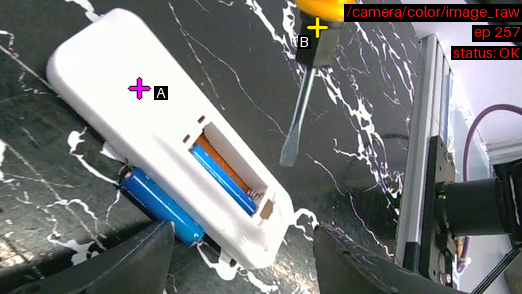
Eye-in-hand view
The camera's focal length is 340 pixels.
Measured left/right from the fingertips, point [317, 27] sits 0.9 inches right.
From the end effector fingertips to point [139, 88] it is 2.9 inches.
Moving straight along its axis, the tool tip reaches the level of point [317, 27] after 0.8 inches.
